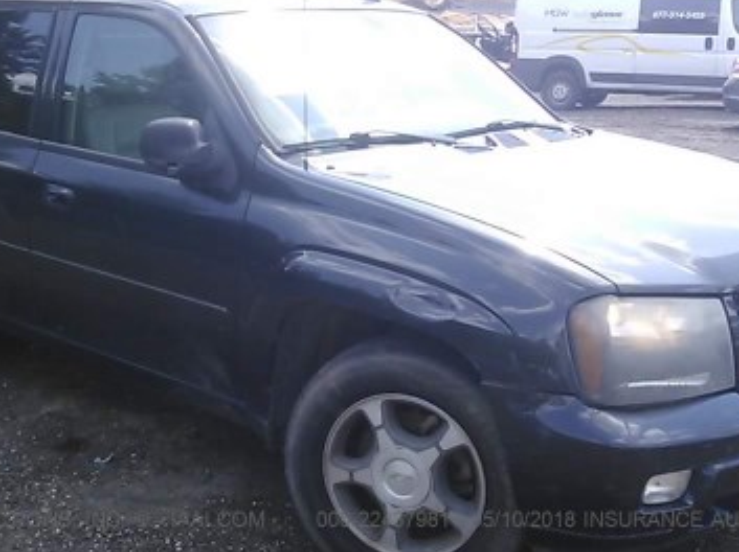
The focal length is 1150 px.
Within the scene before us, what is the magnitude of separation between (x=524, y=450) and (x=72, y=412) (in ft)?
8.18

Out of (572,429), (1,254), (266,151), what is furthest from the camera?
(1,254)

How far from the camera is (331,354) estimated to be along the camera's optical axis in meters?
3.73

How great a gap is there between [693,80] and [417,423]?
17589mm

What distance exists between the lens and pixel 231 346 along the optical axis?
3909mm

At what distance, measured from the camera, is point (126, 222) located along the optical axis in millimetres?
4149

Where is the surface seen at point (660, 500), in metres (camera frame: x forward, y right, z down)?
(3.17, 0.79, 0.61)

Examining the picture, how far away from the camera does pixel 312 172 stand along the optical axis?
146 inches

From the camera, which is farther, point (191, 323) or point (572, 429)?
point (191, 323)

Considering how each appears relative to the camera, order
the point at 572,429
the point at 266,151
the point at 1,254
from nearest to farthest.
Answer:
the point at 572,429 → the point at 266,151 → the point at 1,254

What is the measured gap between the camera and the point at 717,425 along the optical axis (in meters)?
3.19

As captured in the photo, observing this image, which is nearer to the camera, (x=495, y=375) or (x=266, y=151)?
(x=495, y=375)

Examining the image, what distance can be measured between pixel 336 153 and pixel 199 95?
53 cm

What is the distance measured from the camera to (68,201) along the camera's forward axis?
4371 millimetres

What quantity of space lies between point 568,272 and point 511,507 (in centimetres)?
68

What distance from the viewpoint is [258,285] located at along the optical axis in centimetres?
375

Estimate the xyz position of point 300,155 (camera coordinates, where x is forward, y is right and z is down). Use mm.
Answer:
(3833, -233, -403)

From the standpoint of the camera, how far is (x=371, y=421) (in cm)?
349

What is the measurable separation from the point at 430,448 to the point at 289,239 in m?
0.80

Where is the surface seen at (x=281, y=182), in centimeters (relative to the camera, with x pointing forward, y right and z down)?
(373, -29, -30)

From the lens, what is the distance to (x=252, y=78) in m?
4.03

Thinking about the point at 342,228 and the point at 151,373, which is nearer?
the point at 342,228

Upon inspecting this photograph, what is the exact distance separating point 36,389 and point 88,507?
4.24 ft
